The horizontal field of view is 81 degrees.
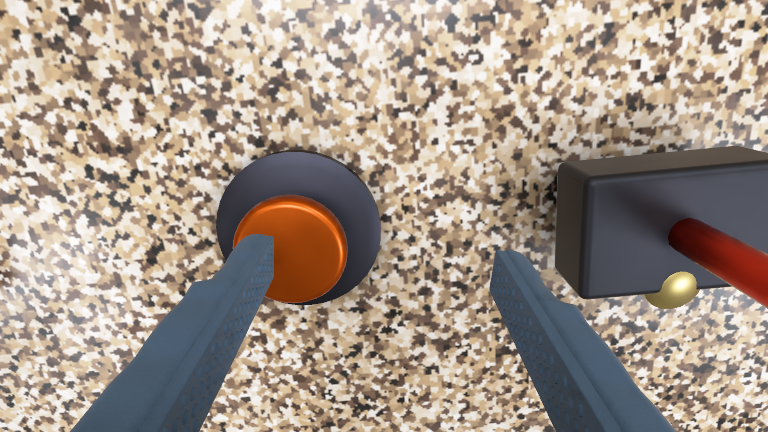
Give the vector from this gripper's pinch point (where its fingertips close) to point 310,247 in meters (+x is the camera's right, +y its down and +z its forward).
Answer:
(-0.035, -0.002, 0.051)

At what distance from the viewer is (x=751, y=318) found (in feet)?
0.906

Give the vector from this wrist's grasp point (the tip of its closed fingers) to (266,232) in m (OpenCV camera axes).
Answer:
(-0.056, -0.010, 0.048)

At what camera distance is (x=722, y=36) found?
223 millimetres

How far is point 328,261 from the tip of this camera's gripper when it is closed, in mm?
60

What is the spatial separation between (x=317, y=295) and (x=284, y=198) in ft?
0.171

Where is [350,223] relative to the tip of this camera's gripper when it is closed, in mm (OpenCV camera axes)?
(-18, -13, 77)

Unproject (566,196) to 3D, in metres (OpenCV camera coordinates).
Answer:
(0.087, -0.009, 0.214)

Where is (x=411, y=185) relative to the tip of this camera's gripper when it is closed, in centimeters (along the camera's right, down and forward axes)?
(1.5, -3.4, 7.8)

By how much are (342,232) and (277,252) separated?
0.108ft

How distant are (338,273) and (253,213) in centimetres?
5.0

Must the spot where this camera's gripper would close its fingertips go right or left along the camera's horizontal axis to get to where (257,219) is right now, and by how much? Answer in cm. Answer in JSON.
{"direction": "left", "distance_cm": 6.0}

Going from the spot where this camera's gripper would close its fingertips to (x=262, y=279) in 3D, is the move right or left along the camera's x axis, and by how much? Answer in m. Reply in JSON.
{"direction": "left", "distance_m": 0.039}

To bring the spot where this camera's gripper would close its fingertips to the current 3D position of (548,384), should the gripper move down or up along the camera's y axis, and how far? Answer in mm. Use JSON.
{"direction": "down", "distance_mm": 24}

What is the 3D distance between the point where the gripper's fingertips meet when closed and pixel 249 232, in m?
0.080

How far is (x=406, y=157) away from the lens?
0.241 meters

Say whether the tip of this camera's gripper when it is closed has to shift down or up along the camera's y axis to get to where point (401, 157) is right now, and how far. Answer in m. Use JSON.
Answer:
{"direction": "up", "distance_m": 0.049}

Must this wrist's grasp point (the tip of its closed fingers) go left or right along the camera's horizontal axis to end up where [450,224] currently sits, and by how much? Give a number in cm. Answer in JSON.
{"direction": "right", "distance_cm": 3.7}

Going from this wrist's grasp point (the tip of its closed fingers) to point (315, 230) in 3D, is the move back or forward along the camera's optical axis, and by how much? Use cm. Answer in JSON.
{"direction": "forward", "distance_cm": 4.8}

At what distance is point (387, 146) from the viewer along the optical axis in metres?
0.239
